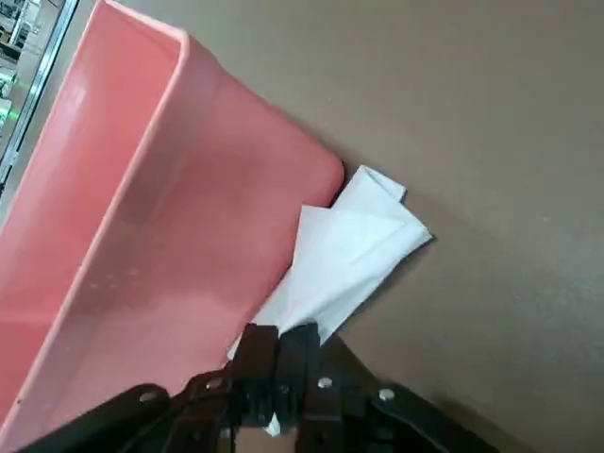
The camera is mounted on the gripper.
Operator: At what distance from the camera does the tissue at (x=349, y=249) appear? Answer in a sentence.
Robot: The camera is 0.177 m from the tissue at (x=349, y=249).
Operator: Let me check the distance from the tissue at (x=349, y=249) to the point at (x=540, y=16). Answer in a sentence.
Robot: I get 0.124 m.
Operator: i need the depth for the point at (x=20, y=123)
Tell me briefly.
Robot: Roughly 1.776 m.
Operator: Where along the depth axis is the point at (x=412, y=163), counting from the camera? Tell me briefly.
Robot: Roughly 0.169 m from the viewpoint.
